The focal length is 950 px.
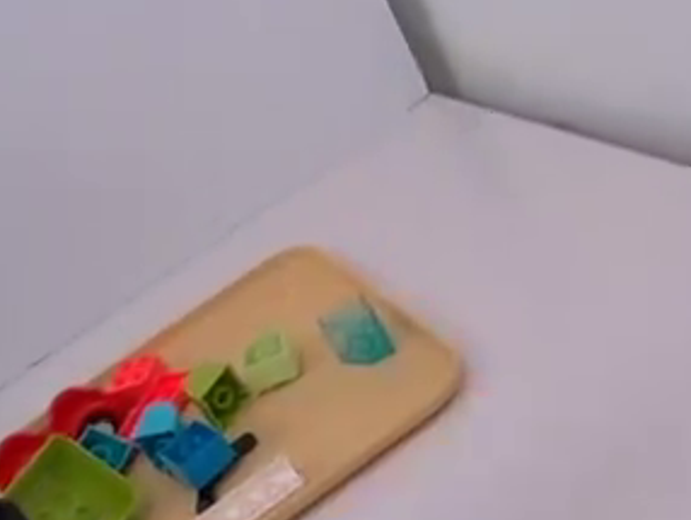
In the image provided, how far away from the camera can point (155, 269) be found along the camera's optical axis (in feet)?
2.705

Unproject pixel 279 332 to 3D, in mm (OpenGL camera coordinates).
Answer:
(-43, -47, -618)

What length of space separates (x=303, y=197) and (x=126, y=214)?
0.505ft

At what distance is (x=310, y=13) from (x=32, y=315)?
1.151ft

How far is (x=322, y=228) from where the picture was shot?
0.775 metres

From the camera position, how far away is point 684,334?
0.485 m

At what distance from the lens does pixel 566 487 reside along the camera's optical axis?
1.434ft

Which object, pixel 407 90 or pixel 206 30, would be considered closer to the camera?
pixel 206 30

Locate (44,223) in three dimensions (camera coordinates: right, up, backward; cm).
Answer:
(-24.5, 2.9, -77.2)

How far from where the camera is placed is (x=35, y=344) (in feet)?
2.614

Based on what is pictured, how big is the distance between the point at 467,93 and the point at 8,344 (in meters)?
0.466

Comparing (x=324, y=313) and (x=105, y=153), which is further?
(x=105, y=153)

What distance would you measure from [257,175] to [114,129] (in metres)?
0.134

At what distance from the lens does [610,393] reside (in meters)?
0.475

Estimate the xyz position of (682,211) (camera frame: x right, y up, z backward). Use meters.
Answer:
(0.203, 0.029, -0.571)

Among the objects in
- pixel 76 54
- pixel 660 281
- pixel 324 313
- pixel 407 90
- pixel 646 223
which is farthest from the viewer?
pixel 407 90

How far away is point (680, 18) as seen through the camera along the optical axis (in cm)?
56.8

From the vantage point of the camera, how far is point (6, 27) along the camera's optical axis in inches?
28.40

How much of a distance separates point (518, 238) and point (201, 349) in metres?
0.243

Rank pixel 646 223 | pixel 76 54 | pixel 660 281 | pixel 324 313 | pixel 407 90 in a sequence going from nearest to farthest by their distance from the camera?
pixel 660 281 < pixel 646 223 < pixel 324 313 < pixel 76 54 < pixel 407 90

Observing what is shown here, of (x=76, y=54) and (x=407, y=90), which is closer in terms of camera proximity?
(x=76, y=54)

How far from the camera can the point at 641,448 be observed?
17.16 inches

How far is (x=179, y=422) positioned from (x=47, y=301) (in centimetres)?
27.2
